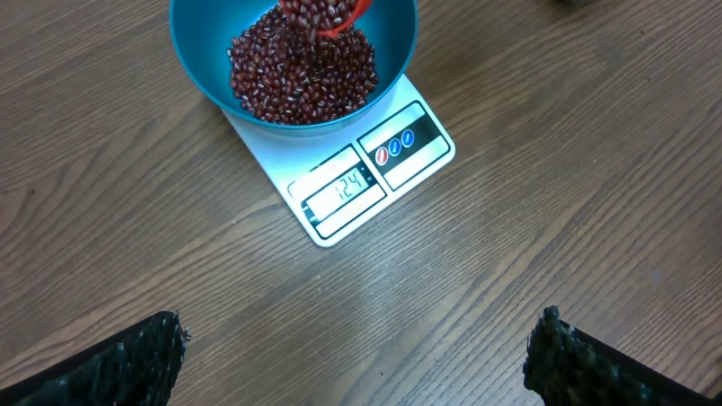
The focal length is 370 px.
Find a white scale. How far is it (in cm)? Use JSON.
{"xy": [342, 173], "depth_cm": 31.5}
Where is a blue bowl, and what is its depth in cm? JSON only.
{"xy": [209, 21], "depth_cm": 27.7}
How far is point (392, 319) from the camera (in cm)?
31.6
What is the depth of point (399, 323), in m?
0.316
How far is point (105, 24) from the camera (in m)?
0.344
